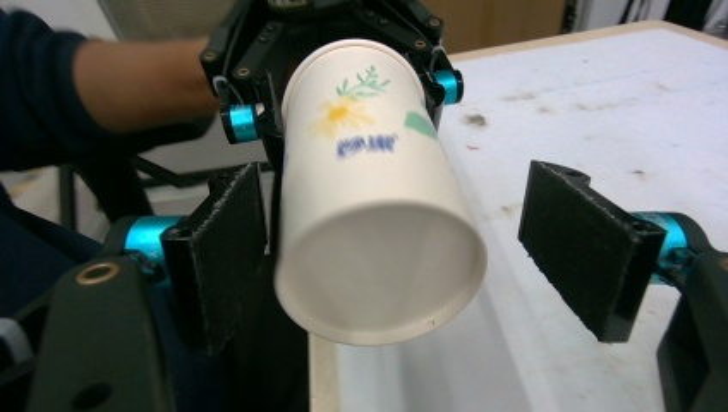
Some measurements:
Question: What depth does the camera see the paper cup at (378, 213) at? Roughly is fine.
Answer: It's roughly 8 cm from the lens.

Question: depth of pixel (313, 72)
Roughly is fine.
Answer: Pixel (313, 72) sits about 13 cm away.

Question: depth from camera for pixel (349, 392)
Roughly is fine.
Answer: 20 cm, roughly.

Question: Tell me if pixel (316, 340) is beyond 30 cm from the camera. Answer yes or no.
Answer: no

